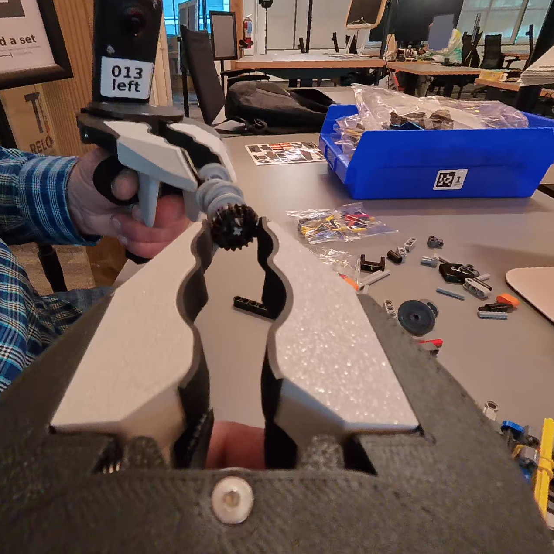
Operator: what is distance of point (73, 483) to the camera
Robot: 2.0 in
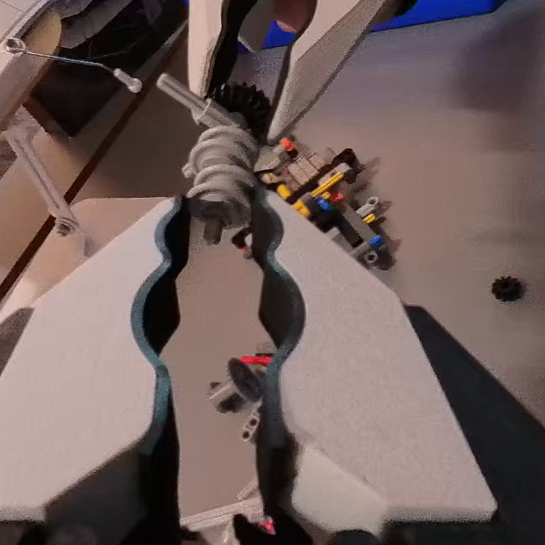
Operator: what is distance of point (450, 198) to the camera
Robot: 13.5 in
